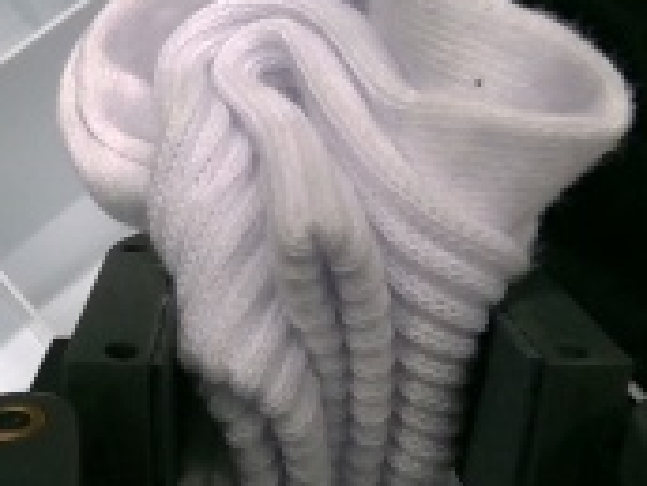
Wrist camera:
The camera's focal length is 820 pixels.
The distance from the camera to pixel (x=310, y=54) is 9.4 centimeters.
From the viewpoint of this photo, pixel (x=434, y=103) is 8.8 centimeters away.
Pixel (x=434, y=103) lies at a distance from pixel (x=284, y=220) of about 2.0 centimeters.
